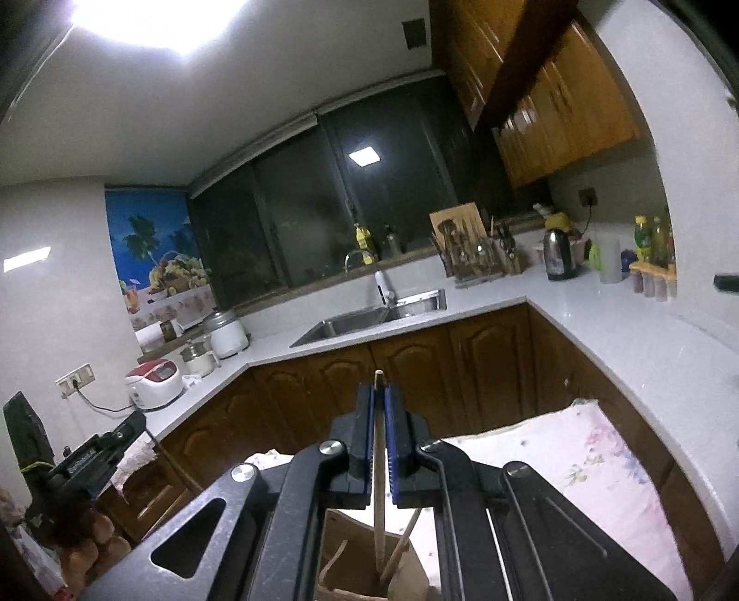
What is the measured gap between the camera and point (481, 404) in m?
1.158

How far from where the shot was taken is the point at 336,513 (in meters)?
0.217

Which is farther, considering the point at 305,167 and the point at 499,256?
the point at 305,167

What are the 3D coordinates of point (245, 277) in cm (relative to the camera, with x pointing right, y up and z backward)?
(-97.2, 28.7, -196.4)

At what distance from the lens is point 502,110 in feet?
3.455

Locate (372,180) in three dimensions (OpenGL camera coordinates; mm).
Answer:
(-14, 851, -1651)

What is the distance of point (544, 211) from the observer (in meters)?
1.377

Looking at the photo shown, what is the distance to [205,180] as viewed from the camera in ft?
5.946

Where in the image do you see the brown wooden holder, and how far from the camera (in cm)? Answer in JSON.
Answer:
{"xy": [351, 555], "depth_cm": 21.4}

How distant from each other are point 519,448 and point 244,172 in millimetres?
2259

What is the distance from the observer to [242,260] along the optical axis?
1.937m

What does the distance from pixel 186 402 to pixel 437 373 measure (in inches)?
44.22

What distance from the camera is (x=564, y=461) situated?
0.326 metres

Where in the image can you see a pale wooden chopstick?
(378, 509)

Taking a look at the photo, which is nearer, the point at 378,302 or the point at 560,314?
the point at 560,314

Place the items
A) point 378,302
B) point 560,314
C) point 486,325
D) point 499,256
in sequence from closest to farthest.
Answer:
point 560,314 < point 486,325 < point 499,256 < point 378,302

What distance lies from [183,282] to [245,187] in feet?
2.780

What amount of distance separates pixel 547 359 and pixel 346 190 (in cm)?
149.1

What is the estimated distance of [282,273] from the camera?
1896 millimetres
